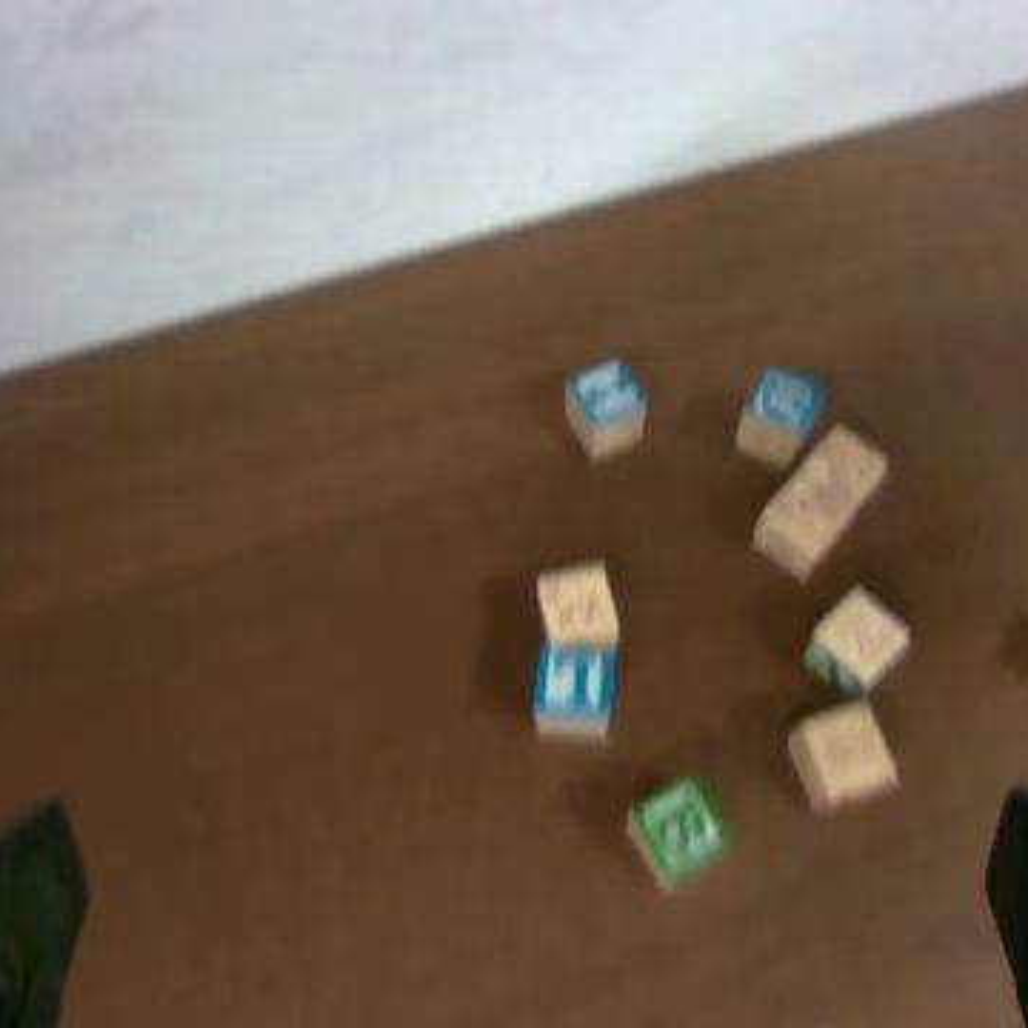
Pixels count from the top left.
(1) Based on the image, is the blue-faced block near (575, 683) more than 80 millimetres across?
A. No
B. Yes
Solution: A
(2) From what you can see, is the green-lettered block near (675, 826) too wide to fit between fingers opened to 60 millimetres?
A. No
B. Yes
Solution: A
(3) In camera-relative terms, what left/right, up/down and forward/back movement carries the blue-faced block near (575, 683) to the position of the green-lettered block near (675, 826)?
A. right: 38 millimetres, up: 51 millimetres, back: 26 millimetres
B. right: 38 millimetres, down: 51 millimetres, back: 26 millimetres
C. left: 38 millimetres, up: 51 millimetres, back: 26 millimetres
D. left: 38 millimetres, down: 51 millimetres, back: 26 millimetres
Solution: B
